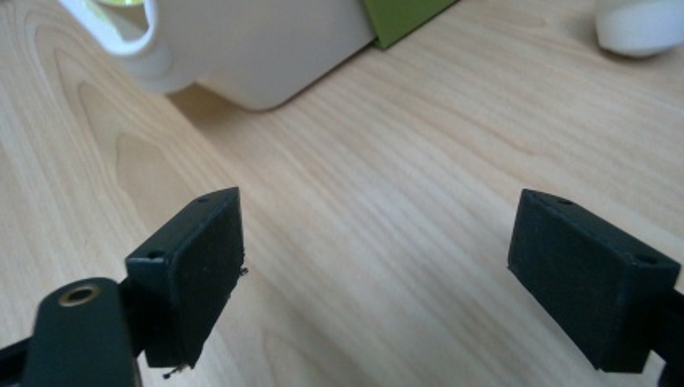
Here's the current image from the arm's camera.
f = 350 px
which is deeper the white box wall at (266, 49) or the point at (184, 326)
The white box wall at (266, 49) lies farther out.
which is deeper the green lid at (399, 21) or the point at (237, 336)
The green lid at (399, 21) lies farther out.
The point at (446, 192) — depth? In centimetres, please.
14.3 cm or so.
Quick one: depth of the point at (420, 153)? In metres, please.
It's roughly 0.156 m from the lens.
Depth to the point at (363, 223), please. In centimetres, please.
Estimated at 13.8 cm.
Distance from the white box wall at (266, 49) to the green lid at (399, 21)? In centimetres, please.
My estimate is 8.5 cm.
